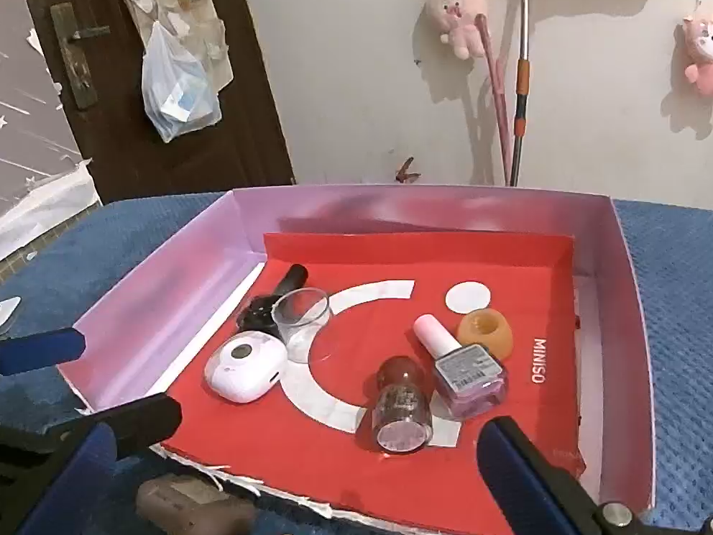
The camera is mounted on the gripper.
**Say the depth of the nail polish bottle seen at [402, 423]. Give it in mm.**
200 millimeters or so.

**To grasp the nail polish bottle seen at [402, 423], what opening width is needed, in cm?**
Approximately 2.7 centimeters.

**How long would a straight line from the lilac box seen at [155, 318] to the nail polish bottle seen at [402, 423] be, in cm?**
Just about 20.9 centimeters.

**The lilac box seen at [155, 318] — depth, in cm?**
32.9 centimeters, roughly.

